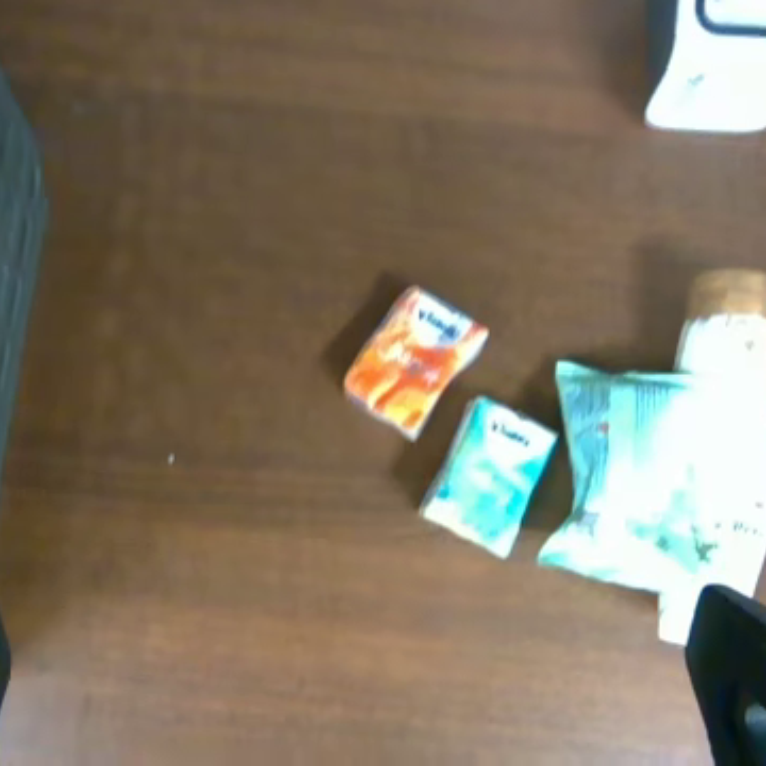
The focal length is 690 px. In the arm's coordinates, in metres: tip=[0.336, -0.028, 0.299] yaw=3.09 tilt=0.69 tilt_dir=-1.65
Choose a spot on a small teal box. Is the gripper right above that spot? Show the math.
Small teal box: at (490, 477)
Where the gripper would land: (337, 569)
Offset right in the image: about 0.083 m
Offset up in the image: about 0.050 m
Image right, in the arm's axes = (cos(yaw), sin(yaw)) = (cos(3.09), sin(3.09)) = (-0.999, 0.052)
Image up, in the arm's axes = (-sin(yaw), cos(yaw)) = (-0.052, -0.999)
Move = offset right * image right + offset up * image up = 0.083 * (-0.999, 0.052) + 0.050 * (-0.052, -0.999) = (-0.086, -0.046) m
Target = tip + move = (0.336, -0.028) + (-0.086, -0.046) = (0.250, -0.074) m
Length of the move = sqrt((-0.086)^2 + (-0.046)^2) = 0.098 m
Lined up (within 0.02 m)? 0.098 >= 0.02, so no
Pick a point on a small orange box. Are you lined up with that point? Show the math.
Small orange box: at (413, 356)
Where the gripper would land: (337, 569)
Offset right in the image: about 0.042 m
Offset up in the image: about 0.119 m
Image right, in the arm's axes = (cos(yaw), sin(yaw)) = (cos(3.09), sin(3.09)) = (-0.999, 0.052)
Image up, in the arm's axes = (-sin(yaw), cos(yaw)) = (-0.052, -0.999)
Move = offset right * image right + offset up * image up = 0.042 * (-0.999, 0.052) + 0.119 * (-0.052, -0.999) = (-0.048, -0.117) m
Target = tip + move = (0.336, -0.028) + (-0.048, -0.117) = (0.288, -0.145) m
Length of the move = sqrt((-0.048)^2 + (-0.117)^2) = 0.126 m
Lined up (within 0.02 m)? 0.126 >= 0.02, so no
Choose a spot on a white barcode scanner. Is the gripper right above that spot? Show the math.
White barcode scanner: at (737, 52)
Where the gripper would land: (337, 569)
Offset right in the image: about 0.231 m
Offset up in the image: about 0.298 m
Image right, in the arm's axes = (cos(yaw), sin(yaw)) = (cos(3.09), sin(3.09)) = (-0.999, 0.052)
Image up, in the arm's axes = (-sin(yaw), cos(yaw)) = (-0.052, -0.999)
Move = offset right * image right + offset up * image up = 0.231 * (-0.999, 0.052) + 0.298 * (-0.052, -0.999) = (-0.246, -0.286) m
Target = tip + move = (0.336, -0.028) + (-0.246, -0.286) = (0.090, -0.314) m
Length of the move = sqrt((-0.246)^2 + (-0.286)^2) = 0.377 m
Lined up (within 0.02 m)? 0.377 >= 0.02, so no
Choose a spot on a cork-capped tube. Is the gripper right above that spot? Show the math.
Cork-capped tube: at (728, 394)
Where the gripper would land: (337, 569)
Offset right in the image: about 0.215 m
Offset up in the image: about 0.096 m
Image right, in the arm's axes = (cos(yaw), sin(yaw)) = (cos(3.09), sin(3.09)) = (-0.999, 0.052)
Image up, in the arm's axes = (-sin(yaw), cos(yaw)) = (-0.052, -0.999)
Move = offset right * image right + offset up * image up = 0.215 * (-0.999, 0.052) + 0.096 * (-0.052, -0.999) = (-0.220, -0.085) m
Target = tip + move = (0.336, -0.028) + (-0.220, -0.085) = (0.116, -0.113) m
Length of the move = sqrt((-0.220)^2 + (-0.085)^2) = 0.236 m
Lined up (within 0.02 m)? 0.236 >= 0.02, so no
